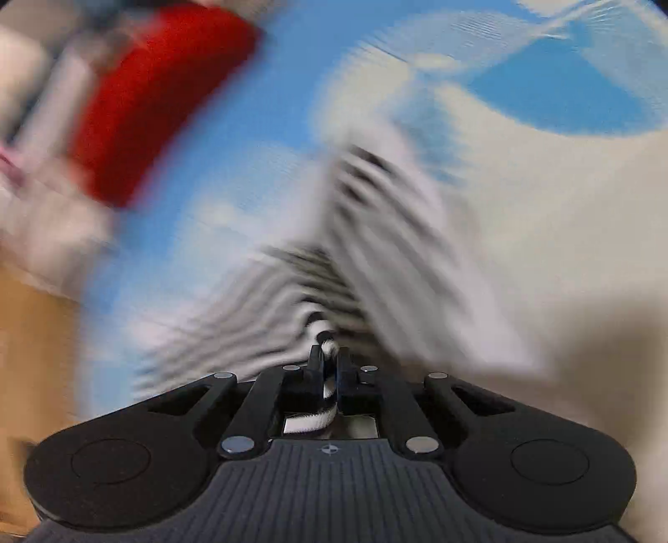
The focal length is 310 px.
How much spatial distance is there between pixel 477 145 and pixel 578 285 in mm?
132

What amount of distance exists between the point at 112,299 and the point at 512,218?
897 millimetres

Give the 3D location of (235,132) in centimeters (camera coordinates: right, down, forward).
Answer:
(-16.3, -25.4, 47.7)

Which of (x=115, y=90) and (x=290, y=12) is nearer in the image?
(x=115, y=90)

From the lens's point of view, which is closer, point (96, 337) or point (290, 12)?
point (290, 12)

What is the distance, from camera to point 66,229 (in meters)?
0.686

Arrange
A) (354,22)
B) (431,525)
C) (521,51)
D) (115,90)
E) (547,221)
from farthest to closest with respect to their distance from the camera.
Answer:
(115,90)
(354,22)
(521,51)
(547,221)
(431,525)

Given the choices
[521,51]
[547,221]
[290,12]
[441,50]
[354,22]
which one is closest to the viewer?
[547,221]

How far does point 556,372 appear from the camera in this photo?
143 millimetres

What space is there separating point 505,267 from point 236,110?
1.775 ft

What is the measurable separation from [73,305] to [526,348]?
1432 millimetres

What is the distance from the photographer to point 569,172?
0.527ft

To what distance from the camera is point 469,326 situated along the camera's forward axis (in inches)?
7.26

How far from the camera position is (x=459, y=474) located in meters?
0.046

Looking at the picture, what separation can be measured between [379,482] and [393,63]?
383 millimetres

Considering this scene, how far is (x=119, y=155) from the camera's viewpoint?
1.907 feet

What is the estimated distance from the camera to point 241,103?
50.8 cm

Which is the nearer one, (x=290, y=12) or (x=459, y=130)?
(x=459, y=130)

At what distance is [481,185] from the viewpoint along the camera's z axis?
20.3cm

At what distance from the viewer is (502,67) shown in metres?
0.207

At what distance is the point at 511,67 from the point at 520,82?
0.079ft

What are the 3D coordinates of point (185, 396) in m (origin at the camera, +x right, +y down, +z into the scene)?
(-0.041, 0.033, 0.077)

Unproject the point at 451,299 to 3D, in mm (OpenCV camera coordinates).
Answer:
(78, 12, 191)
